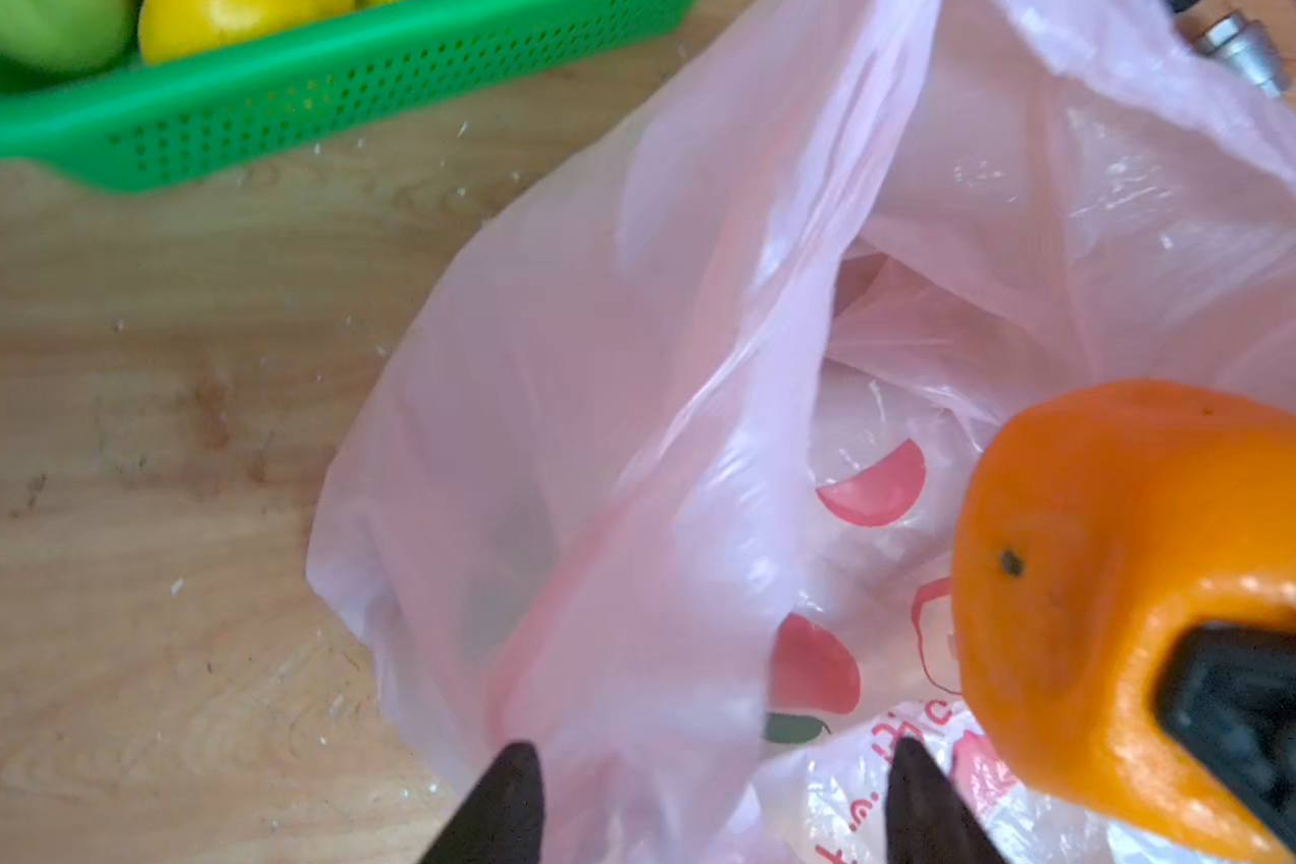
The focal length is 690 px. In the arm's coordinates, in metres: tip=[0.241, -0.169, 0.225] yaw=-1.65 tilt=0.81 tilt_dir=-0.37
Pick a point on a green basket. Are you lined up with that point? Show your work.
Green basket: at (348, 94)
Where the gripper would land if lowered straight down: (552, 671)
Offset right in the image ≈ -0.099 m
Offset up in the image ≈ 0.211 m
Image right, in the arm's axes = (cos(yaw), sin(yaw)) = (cos(-1.65), sin(-1.65)) = (-0.079, -0.997)
Image up, in the arm's axes = (-sin(yaw), cos(yaw)) = (0.997, -0.079)
Move = offset right × image right + offset up × image up = -0.099 × (-0.079, -0.997) + 0.211 × (0.997, -0.079) = (0.218, 0.082) m
New position = tip + move = (0.241, -0.169) + (0.218, 0.082) = (0.459, -0.087) m
Distance to move = √(0.218² + 0.082²) = 0.233 m
Lined up (within 0.02 m)? 0.233 ≥ 0.02, so no
